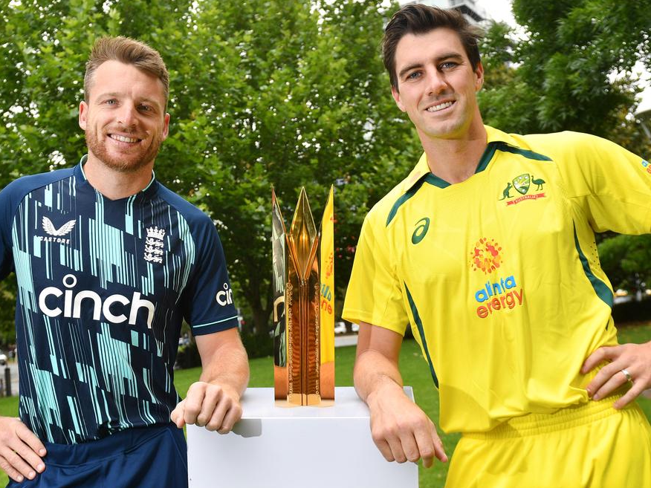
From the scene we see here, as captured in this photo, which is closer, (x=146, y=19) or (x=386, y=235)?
(x=386, y=235)

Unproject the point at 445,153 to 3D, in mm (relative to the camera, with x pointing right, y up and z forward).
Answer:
(402, 303, 2323)

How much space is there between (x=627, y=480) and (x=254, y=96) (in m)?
12.3

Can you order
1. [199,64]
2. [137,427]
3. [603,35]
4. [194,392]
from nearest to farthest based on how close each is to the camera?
[194,392], [137,427], [603,35], [199,64]

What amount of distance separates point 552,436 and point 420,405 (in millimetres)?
9278

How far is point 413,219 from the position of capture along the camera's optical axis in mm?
2326

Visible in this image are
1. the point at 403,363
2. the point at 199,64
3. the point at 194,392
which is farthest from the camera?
the point at 403,363

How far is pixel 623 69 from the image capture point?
5053 millimetres

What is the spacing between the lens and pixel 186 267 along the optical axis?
98.7 inches

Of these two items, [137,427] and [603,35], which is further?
[603,35]

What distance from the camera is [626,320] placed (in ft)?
105

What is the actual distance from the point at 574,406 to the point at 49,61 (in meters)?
9.60

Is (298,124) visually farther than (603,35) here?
Yes

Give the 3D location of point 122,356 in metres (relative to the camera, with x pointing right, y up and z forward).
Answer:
(-0.68, -0.38, 2.34)

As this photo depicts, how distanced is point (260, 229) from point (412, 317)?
11.5 m

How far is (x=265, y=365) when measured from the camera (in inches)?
690

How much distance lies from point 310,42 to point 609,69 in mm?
11595

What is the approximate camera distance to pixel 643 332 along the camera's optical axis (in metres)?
26.8

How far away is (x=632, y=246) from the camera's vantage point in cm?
1885

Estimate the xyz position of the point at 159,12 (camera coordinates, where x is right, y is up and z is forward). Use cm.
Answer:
(-313, 437, 1312)

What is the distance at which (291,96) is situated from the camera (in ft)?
45.7

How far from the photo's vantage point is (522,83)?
22.6ft

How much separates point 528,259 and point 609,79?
406cm
